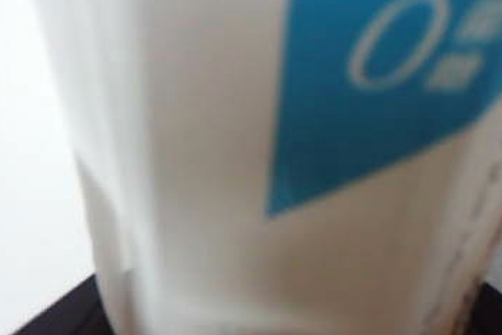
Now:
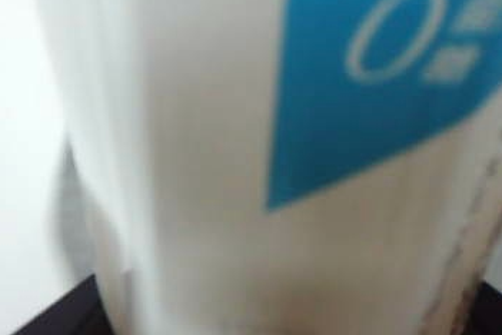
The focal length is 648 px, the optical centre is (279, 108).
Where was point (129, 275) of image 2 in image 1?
moved
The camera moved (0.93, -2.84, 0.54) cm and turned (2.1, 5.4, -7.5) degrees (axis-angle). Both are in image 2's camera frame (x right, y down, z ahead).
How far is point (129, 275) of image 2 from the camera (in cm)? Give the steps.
Same point in image 1: it moved, so can't triangulate
Depth by eye ≈ 11.5 cm
